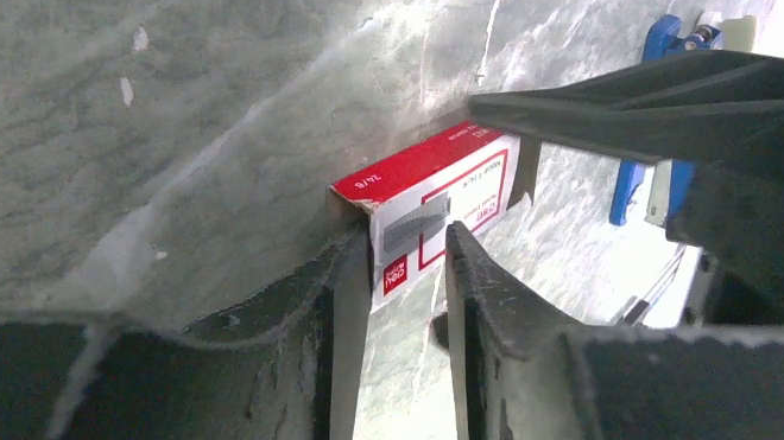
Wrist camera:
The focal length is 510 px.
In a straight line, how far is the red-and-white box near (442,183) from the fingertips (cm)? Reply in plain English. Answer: Something like 1.6cm.
